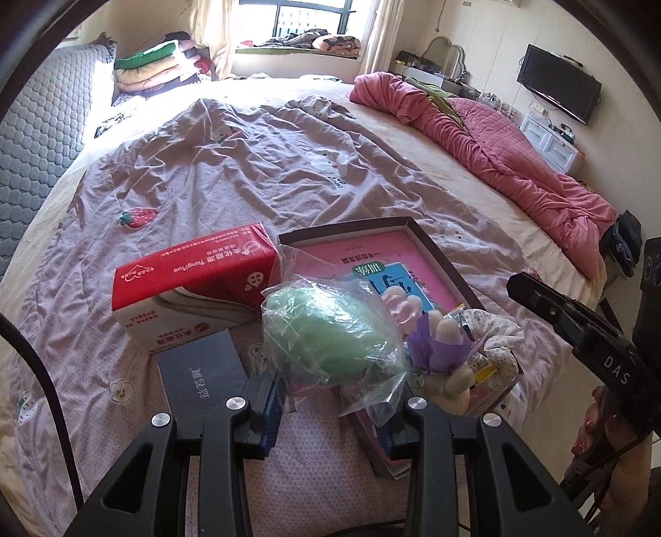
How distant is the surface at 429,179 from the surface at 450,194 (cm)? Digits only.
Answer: 8.1
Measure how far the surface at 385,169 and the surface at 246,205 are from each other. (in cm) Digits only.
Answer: 33.0
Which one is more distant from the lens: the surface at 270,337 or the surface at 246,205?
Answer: surface at 246,205
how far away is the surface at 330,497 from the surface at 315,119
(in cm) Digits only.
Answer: 81.0
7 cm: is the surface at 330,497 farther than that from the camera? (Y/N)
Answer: Y.
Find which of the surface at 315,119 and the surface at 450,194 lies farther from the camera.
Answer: surface at 315,119
